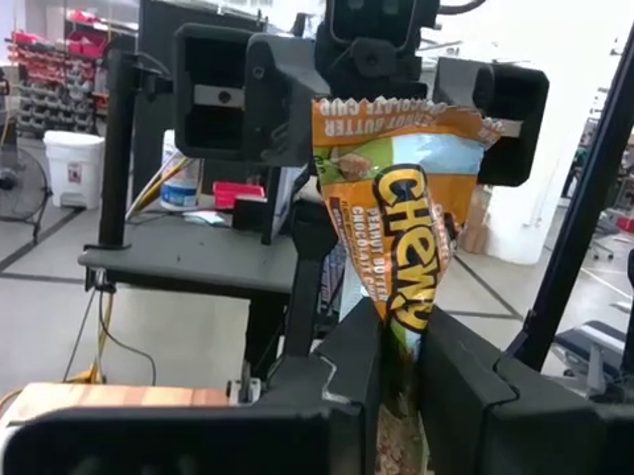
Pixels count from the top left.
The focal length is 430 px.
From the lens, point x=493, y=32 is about 371.2 cm away.
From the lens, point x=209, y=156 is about 21.6 cm away.
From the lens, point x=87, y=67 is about 417.1 cm away.
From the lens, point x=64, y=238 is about 327.8 cm away.
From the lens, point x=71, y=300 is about 254.4 cm away.
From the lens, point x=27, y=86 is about 415.4 cm away.
